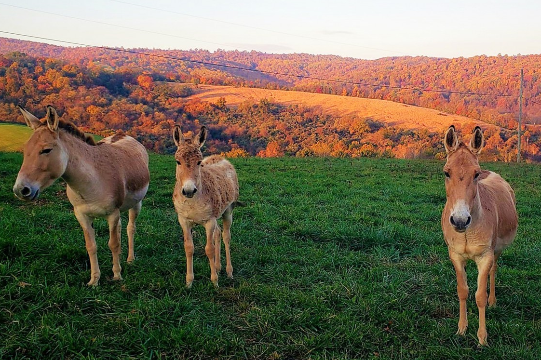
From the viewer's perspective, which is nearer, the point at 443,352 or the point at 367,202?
the point at 443,352

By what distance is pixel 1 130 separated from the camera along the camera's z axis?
29.0m

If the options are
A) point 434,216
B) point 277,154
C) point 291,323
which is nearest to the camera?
point 291,323

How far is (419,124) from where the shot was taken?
5084cm

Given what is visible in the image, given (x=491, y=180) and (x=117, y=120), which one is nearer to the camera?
(x=491, y=180)

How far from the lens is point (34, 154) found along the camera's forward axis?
4.45 m

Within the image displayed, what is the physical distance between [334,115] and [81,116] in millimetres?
33802

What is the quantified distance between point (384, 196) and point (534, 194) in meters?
6.35

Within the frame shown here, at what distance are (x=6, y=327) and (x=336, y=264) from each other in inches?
182

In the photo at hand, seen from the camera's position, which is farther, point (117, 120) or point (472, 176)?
point (117, 120)

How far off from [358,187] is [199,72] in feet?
186

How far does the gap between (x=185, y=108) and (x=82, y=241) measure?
44.6m

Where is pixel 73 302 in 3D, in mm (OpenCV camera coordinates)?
(-2372, 1473, 4632)

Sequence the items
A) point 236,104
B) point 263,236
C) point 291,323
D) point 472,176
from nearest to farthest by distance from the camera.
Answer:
point 472,176, point 291,323, point 263,236, point 236,104

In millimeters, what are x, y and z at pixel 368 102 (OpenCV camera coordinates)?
(16116, -12709, 62246)

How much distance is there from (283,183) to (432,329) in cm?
957

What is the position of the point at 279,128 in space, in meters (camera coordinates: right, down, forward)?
(1.22, -6.70, 49.04)

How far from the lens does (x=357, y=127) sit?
50373 millimetres

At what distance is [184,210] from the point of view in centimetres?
533

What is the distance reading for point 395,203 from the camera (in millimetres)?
11518

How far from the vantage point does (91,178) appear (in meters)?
5.05

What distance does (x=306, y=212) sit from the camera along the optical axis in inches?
392

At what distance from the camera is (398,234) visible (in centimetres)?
813
